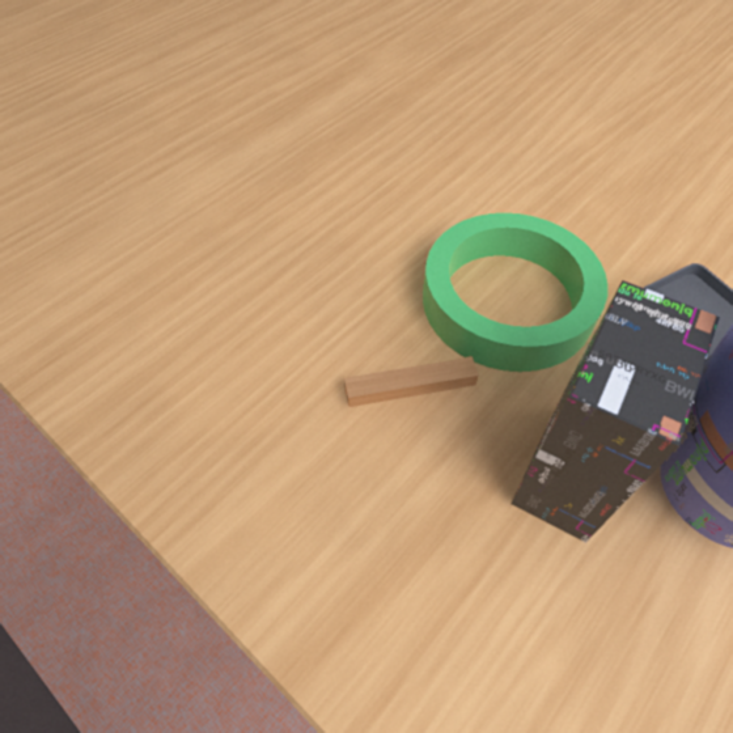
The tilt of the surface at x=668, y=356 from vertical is 90 degrees.
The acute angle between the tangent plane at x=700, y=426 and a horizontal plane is 84 degrees.
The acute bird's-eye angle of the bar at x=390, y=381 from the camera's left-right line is 12 degrees.
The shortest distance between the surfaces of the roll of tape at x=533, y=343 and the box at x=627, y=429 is 1 inch.
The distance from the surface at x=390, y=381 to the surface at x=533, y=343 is 3 inches.
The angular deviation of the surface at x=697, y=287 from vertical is 89 degrees.
